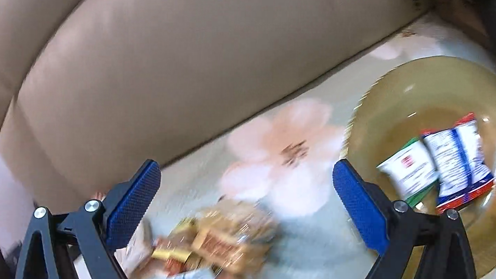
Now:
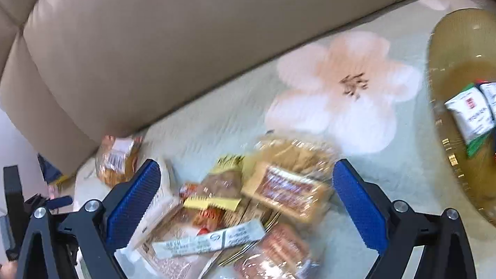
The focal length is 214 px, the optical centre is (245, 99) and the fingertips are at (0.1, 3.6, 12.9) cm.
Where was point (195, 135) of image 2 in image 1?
[165, 198]
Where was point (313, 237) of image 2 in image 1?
out of view
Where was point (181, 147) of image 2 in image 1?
[155, 207]
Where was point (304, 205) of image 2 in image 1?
[233, 260]
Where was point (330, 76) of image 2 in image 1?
[272, 148]
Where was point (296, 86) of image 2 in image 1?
[244, 158]
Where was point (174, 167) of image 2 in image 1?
[150, 223]
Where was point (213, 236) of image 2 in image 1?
out of view
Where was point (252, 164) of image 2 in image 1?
[200, 227]
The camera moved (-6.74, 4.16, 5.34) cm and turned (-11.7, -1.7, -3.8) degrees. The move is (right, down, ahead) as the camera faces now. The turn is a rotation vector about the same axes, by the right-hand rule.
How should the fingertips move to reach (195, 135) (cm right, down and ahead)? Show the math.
Match in image 1: (165, 198)
Lens distortion: too large to triangulate
Depth by eye ≈ 31.7 cm
Right of the camera ≈ -7.7 cm
Down from the camera ≈ 5.4 cm
Offset = (right, down, depth) − fingertips = (-7.7, 5.4, 31.7) − (0.1, 3.6, 12.9) = (-7.8, 1.8, 18.8) cm
If I closed now, would that point be between the fingertips? no
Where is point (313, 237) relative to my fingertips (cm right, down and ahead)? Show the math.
Match in image 1: out of view, so can't triangulate
Depth by eye ≈ 19.3 cm
Right of the camera ≈ 7.5 cm
Down from the camera ≈ 15.3 cm
Offset = (right, down, depth) − fingertips = (7.5, 15.3, 19.3) − (0.1, 3.6, 12.9) = (7.4, 11.7, 6.4) cm
If I closed now, would that point be between the fingertips? no
